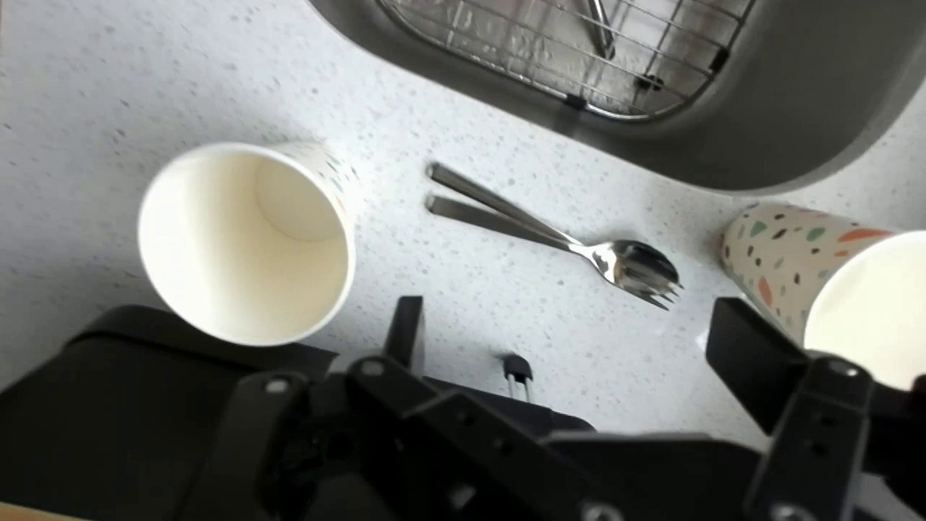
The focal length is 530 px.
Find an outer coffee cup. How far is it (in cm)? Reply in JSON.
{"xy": [246, 247], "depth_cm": 29.1}
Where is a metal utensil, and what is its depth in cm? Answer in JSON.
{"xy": [602, 30], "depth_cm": 51.0}
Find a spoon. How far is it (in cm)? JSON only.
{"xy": [611, 254], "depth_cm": 33.4}
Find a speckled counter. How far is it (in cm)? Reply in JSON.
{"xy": [181, 87], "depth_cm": 30.2}
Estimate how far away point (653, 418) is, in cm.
39.8
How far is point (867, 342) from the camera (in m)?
0.257
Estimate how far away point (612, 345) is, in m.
0.374
